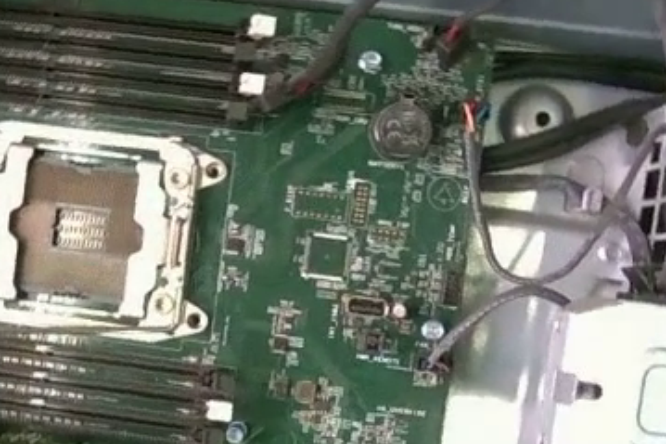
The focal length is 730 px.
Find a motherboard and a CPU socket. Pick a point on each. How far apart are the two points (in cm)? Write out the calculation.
Motherboard: pixel (13, 301), depth ≈ 27.9 cm
CPU socket: pixel (80, 216), depth ≈ 27.6 cm
Difference in the image plane ≈ 4.2 cm
Depth difference = 27.9 - 27.6 = 0.3 cm
Total distance = sqrt(difference in the image plane^2 + depth difference^2) = sqrt(4.2^2 + 0.3^2) = 4.2 cm
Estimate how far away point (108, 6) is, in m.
0.275
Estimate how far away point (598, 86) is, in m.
0.284
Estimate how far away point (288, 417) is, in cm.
27.6
